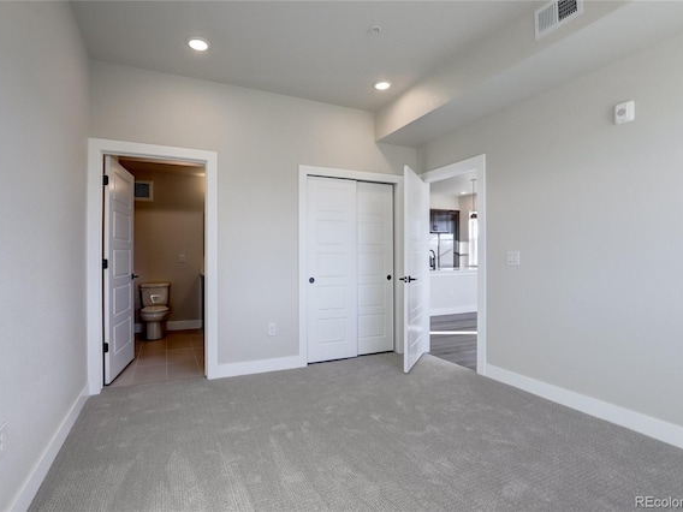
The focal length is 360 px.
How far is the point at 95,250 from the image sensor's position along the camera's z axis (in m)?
2.91

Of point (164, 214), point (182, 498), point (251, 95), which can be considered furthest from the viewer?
point (164, 214)

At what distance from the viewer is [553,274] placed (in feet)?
9.66

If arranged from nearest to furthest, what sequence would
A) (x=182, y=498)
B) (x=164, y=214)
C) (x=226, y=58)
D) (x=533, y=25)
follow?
(x=182, y=498)
(x=533, y=25)
(x=226, y=58)
(x=164, y=214)

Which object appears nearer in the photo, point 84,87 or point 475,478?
point 475,478

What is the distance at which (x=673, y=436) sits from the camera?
7.40 feet

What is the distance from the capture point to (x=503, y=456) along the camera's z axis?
2069mm

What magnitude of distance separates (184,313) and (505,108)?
505 cm

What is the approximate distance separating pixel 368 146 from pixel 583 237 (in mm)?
2290

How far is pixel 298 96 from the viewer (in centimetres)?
367

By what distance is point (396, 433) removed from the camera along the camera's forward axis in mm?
2314

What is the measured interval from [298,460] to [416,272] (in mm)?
2322

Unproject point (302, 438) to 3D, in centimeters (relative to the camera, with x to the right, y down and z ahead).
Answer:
(-25, 112, 224)

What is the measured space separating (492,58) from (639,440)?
2686 millimetres

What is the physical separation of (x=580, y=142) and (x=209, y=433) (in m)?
3.28

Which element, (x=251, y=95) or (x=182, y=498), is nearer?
(x=182, y=498)

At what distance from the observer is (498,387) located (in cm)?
318

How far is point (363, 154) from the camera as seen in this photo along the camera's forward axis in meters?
4.07

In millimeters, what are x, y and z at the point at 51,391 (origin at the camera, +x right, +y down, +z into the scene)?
(-1605, 746, 1950)

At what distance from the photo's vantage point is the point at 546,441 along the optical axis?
225 cm

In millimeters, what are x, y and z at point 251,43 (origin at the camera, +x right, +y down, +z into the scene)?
(-682, -1605, 2730)

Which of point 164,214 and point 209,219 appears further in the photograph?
point 164,214

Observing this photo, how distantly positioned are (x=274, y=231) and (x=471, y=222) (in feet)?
19.2
